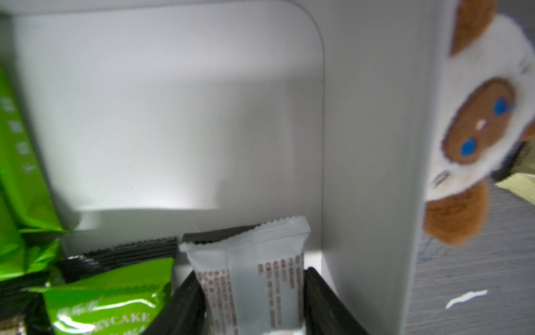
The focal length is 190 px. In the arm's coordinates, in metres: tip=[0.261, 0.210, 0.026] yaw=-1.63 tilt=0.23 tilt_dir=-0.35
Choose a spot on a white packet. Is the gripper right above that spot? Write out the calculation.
White packet: pixel (259, 293)
Where the gripper would land: (261, 275)
Offset right in the picture: about -0.002 m
Offset up in the picture: about 0.008 m, ignoring height (the point only appears below the landing spot because of the viewpoint)
Picture right, in the arm's axes = (cos(yaw), sin(yaw)) = (cos(-1.63), sin(-1.63)) = (-0.059, -0.998)
Picture up, in the arm's axes = (-sin(yaw), cos(yaw)) = (0.998, -0.059)
Move = offset right * picture right + offset up * picture up = -0.002 * (-0.059, -0.998) + 0.008 * (0.998, -0.059) = (0.008, 0.002) m
New position = tip + move = (0.261, 0.210) + (0.008, 0.002) = (0.269, 0.212) m
Distance to move = sqrt(0.008^2 + 0.002^2) = 0.008 m
Lined up (within 0.02 m)? 0.008 < 0.02, so yes
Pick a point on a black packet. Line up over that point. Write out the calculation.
Black packet: pixel (88, 264)
Where the gripper would land: (261, 275)
Offset right in the picture: about -0.085 m
Offset up in the picture: about 0.007 m
Picture right, in the arm's axes = (cos(yaw), sin(yaw)) = (cos(-1.63), sin(-1.63)) = (-0.059, -0.998)
Picture up, in the arm's axes = (-sin(yaw), cos(yaw)) = (0.998, -0.059)
Move = offset right * picture right + offset up * picture up = -0.085 * (-0.059, -0.998) + 0.007 * (0.998, -0.059) = (0.012, 0.084) m
New position = tip + move = (0.261, 0.210) + (0.012, 0.084) = (0.273, 0.294) m
Distance to move = sqrt(0.012^2 + 0.084^2) = 0.085 m
Lined up before moving (within 0.02 m)? 0.085 >= 0.02, so no
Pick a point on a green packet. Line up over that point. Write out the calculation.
Green packet: pixel (112, 303)
Where the gripper would land: (261, 275)
Offset right in the picture: about -0.062 m
Offset up in the picture: about 0.004 m
Picture right, in the arm's axes = (cos(yaw), sin(yaw)) = (cos(-1.63), sin(-1.63)) = (-0.059, -0.998)
Picture up, in the arm's axes = (-sin(yaw), cos(yaw)) = (0.998, -0.059)
Move = offset right * picture right + offset up * picture up = -0.062 * (-0.059, -0.998) + 0.004 * (0.998, -0.059) = (0.008, 0.062) m
New position = tip + move = (0.261, 0.210) + (0.008, 0.062) = (0.269, 0.272) m
Distance to move = sqrt(0.008^2 + 0.062^2) = 0.063 m
Lined up before moving (within 0.02 m)? 0.063 >= 0.02, so no
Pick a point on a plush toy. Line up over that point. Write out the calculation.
Plush toy: pixel (474, 144)
Where the gripper would land: (261, 275)
Offset right in the picture: about 0.073 m
Offset up in the picture: about 0.064 m
Picture right, in the arm's axes = (cos(yaw), sin(yaw)) = (cos(-1.63), sin(-1.63)) = (-0.059, -0.998)
Picture up, in the arm's axes = (-sin(yaw), cos(yaw)) = (0.998, -0.059)
Move = offset right * picture right + offset up * picture up = 0.073 * (-0.059, -0.998) + 0.064 * (0.998, -0.059) = (0.060, -0.077) m
New position = tip + move = (0.261, 0.210) + (0.060, -0.077) = (0.321, 0.133) m
Distance to move = sqrt(0.060^2 + (-0.077)^2) = 0.098 m
Lined up before moving (within 0.02 m)? 0.098 >= 0.02, so no
